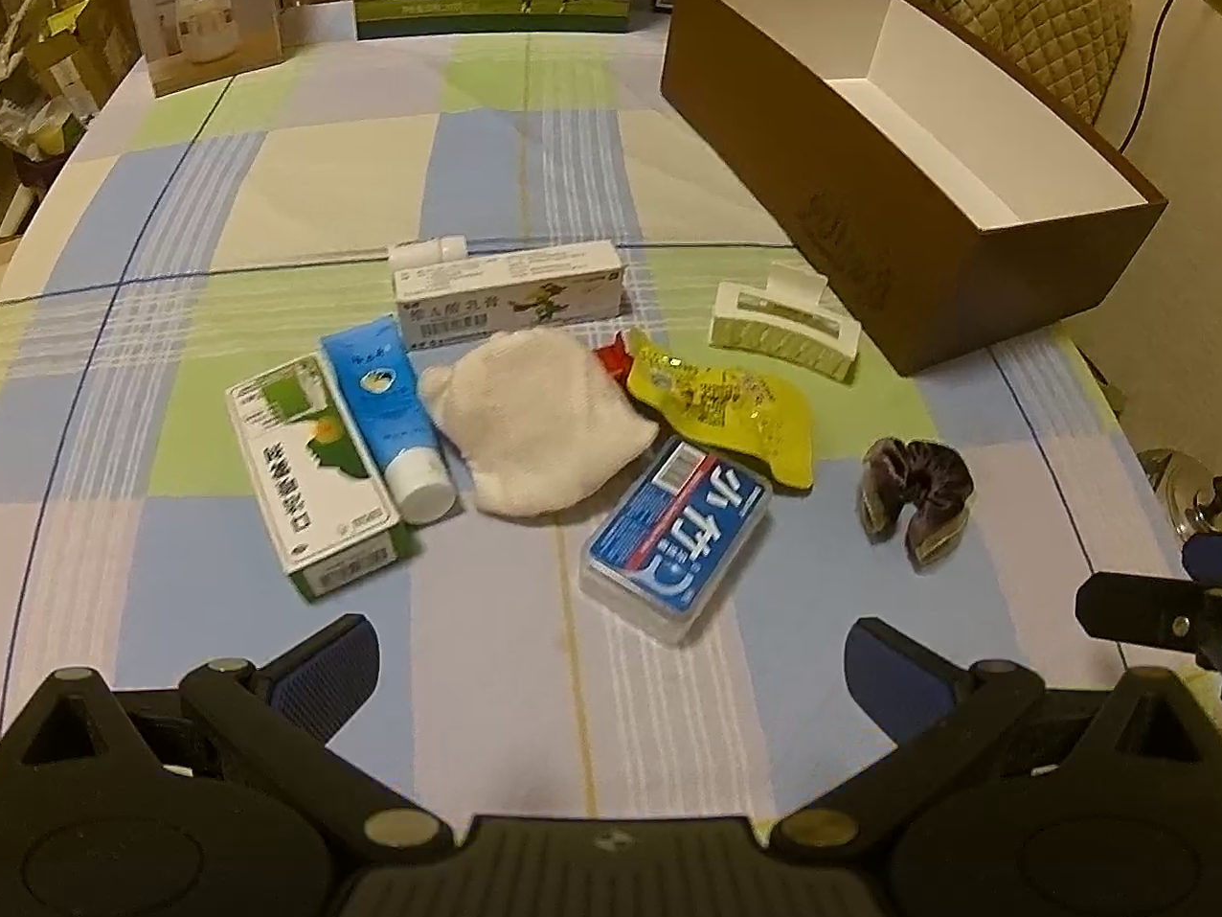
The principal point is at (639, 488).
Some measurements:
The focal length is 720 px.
> Relative to the camera, where is the blue tube? Axes are x right, y down, z forward; units are centimeters.
(-10.7, -1.0, 32.9)
> Give three numbers, x, y, z, in centimeters: the position of the dark scrunchie relative to the camera, with axes x right, y down, z forward.
(15.4, 2.8, 33.5)
> Relative to the camera, what is the 3D location of the yellow snack packet? Give three values in centimeters along the axes x right, y down, z forward.
(5.7, -2.2, 35.0)
